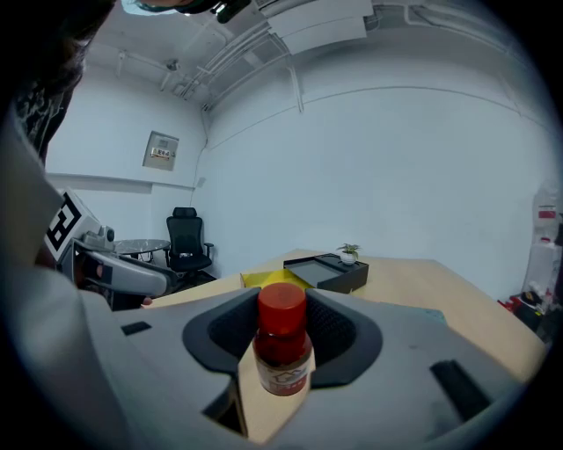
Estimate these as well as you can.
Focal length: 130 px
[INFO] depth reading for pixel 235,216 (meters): 1.53
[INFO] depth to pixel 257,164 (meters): 1.35
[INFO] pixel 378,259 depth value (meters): 0.72
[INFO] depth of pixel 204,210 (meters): 1.93
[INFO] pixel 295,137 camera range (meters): 1.11
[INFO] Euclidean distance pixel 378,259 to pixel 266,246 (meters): 0.97
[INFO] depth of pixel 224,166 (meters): 1.66
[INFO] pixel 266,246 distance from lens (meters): 1.29
